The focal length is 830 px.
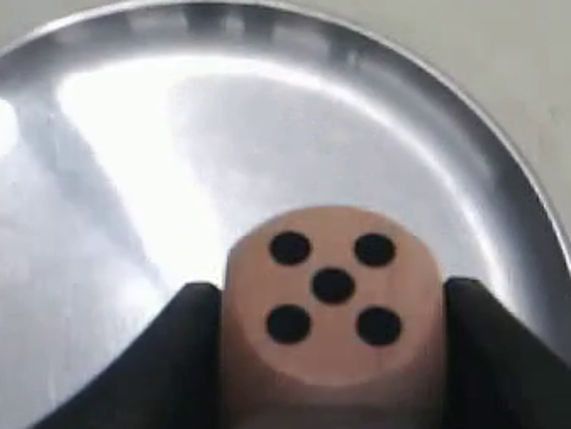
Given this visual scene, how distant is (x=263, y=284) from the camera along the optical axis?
0.365 ft

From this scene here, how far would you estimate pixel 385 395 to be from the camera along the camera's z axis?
105 millimetres

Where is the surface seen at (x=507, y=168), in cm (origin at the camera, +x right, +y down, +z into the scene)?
(8.0, -1.7, 29.9)

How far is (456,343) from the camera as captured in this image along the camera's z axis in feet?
0.345

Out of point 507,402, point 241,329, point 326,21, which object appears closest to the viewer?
point 507,402

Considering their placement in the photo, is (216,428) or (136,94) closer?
(216,428)

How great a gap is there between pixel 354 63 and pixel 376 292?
21.4cm

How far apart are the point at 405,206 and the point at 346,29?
0.227 ft

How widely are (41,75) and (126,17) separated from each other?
0.123 ft

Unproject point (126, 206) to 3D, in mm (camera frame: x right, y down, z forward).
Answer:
(-57, -3, 302)

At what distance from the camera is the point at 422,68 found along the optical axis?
0.304m

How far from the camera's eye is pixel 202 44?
0.314m

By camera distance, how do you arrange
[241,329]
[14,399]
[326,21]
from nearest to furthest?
[241,329] < [14,399] < [326,21]

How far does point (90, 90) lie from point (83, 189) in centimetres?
3.8

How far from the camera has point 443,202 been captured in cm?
30.5

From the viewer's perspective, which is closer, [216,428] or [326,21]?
[216,428]

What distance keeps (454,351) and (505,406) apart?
0.065 feet

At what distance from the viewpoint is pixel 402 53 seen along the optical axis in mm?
305

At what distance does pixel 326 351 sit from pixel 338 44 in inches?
8.74

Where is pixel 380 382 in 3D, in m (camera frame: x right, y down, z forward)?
(0.012, 0.020, 0.104)

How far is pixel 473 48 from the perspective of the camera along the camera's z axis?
0.326m

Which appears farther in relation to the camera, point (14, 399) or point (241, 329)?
point (14, 399)

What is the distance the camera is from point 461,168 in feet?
1.001
